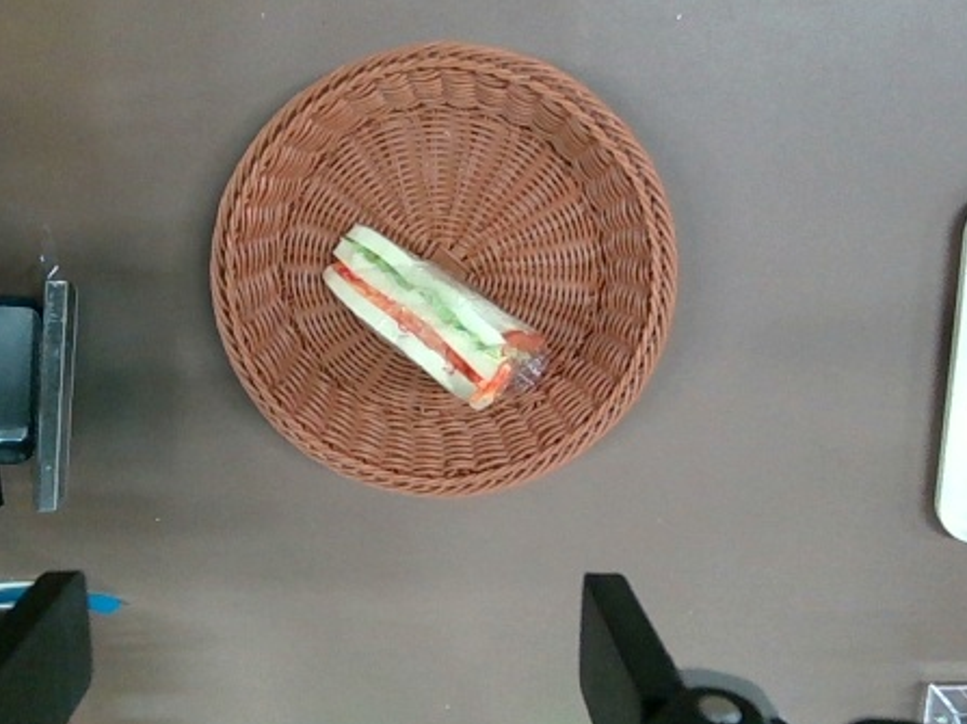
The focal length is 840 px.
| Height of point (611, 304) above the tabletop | 2.2 cm |
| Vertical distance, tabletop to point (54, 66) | 0.0 cm |
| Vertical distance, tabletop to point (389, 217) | 1.6 cm |
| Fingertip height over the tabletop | 43.0 cm |
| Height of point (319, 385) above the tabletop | 2.3 cm |
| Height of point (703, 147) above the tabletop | 0.0 cm |
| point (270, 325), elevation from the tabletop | 2.8 cm |
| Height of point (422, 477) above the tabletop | 5.0 cm |
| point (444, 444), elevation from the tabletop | 3.0 cm |
